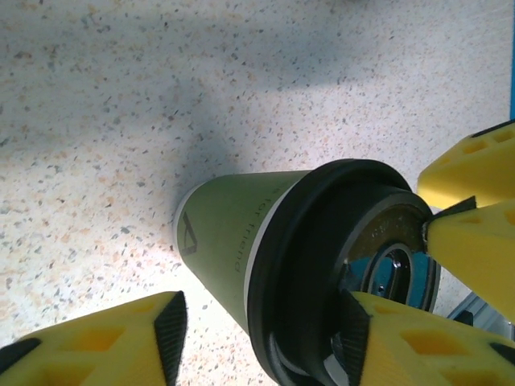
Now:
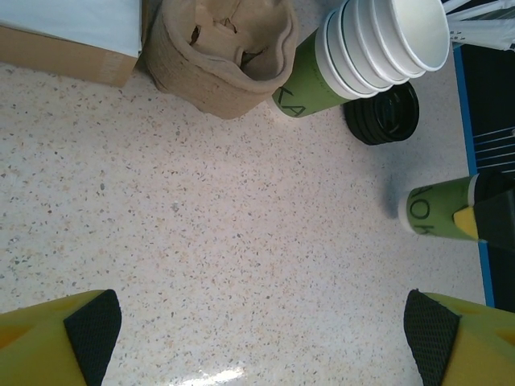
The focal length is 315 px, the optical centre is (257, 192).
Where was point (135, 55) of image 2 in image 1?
out of view
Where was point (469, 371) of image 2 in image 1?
on the gripper
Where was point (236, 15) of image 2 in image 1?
out of view
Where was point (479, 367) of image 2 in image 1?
on the gripper
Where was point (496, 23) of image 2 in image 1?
out of view
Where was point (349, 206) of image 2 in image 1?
[336, 119]
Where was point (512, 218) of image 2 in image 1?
out of view
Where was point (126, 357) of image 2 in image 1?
out of view
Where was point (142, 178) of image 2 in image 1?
out of view
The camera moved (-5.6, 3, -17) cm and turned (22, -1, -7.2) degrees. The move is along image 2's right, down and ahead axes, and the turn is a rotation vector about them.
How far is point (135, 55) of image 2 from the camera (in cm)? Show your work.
In image 1: out of view, so can't triangulate
Depth by eye ≈ 22.2 cm
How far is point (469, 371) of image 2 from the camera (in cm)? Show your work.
In image 1: it moves with the camera, so can't triangulate
Depth by eye ≈ 6.6 cm
